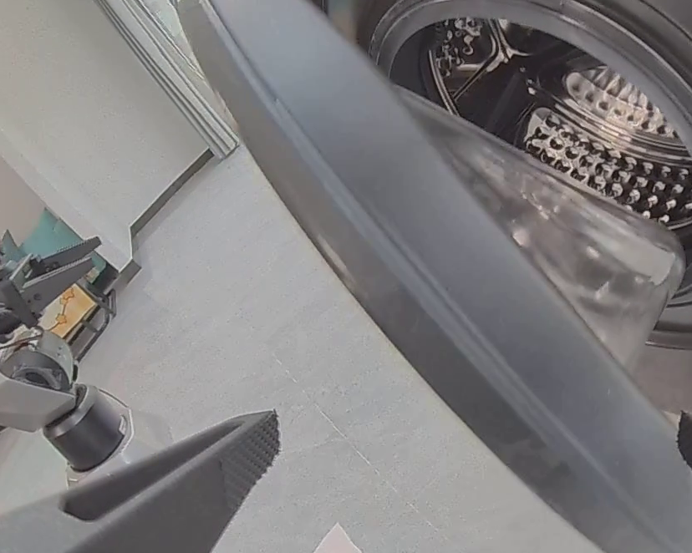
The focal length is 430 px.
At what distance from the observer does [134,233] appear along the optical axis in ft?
11.742

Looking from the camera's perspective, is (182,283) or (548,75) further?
(182,283)

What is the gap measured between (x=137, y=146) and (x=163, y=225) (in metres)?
0.659

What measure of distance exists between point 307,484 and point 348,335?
1.214 ft

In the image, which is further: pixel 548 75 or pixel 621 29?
pixel 548 75

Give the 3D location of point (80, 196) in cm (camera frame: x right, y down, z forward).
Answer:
(-207.1, -53.3, 321.3)

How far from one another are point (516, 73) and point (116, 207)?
350.9 centimetres

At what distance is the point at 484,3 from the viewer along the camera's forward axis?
194 millimetres

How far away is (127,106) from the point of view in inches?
127.28

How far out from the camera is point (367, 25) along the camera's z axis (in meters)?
0.290

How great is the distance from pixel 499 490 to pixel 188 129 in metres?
3.590

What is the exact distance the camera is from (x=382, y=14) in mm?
267

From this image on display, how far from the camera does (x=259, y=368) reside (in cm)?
129.8

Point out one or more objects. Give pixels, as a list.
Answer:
- drum (567,109)

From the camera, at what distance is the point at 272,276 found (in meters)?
1.624

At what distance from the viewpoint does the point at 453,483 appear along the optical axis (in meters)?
0.692

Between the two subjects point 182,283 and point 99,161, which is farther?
point 99,161

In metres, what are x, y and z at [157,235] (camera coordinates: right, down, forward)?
(-1.470, -0.277, 3.384)
